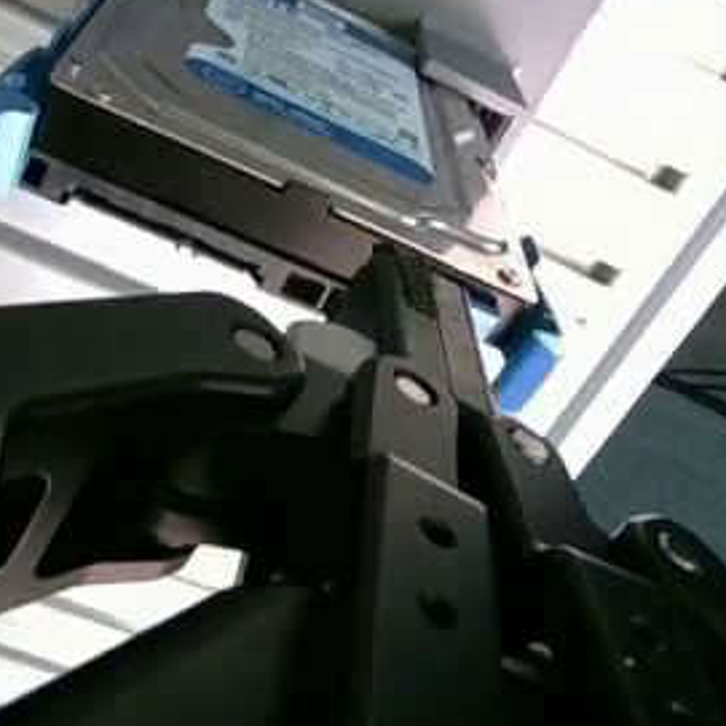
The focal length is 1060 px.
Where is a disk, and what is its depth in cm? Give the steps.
Position in the image: (279, 87)
Edge pixels: (68, 49), (501, 206)
Size in pixels = sqrt((501 - 68)^2 + (206 - 49)^2) = 461 px
Real size: about 9.8 cm
Depth = focal length * real size / size in pixels = 1060 * 9.8 / 461 = 22.5 cm
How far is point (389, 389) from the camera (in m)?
0.117
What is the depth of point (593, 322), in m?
0.388
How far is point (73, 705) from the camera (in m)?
0.070
